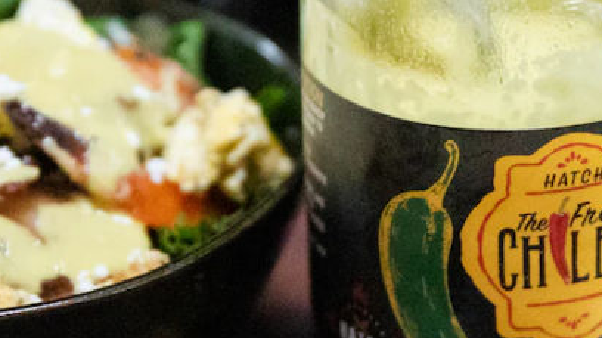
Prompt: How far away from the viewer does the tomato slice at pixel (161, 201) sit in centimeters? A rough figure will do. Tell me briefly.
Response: Depth: 46 cm.

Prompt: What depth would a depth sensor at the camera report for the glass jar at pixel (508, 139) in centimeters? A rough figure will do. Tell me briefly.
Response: 41 cm.

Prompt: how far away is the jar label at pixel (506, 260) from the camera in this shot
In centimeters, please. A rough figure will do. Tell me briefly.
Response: Roughly 42 cm from the viewpoint.

